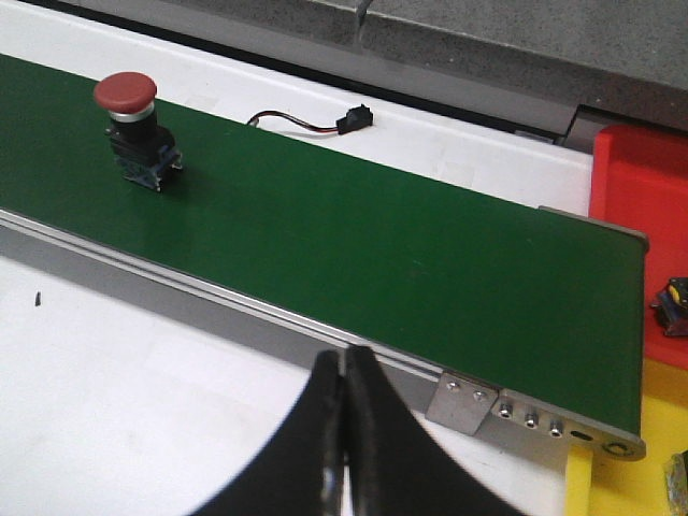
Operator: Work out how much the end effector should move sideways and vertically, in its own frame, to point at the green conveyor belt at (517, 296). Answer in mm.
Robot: 109 millimetres right and 79 millimetres down
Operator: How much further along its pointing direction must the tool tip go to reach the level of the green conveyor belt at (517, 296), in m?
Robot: 0.212 metres
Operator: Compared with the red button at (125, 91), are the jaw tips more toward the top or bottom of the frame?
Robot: bottom
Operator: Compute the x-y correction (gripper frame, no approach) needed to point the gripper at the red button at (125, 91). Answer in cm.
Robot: 13.6 centimetres left and 4.5 centimetres up
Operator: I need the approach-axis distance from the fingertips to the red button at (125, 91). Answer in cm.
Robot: 23.8 centimetres
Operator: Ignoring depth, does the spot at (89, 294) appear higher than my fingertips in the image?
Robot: yes
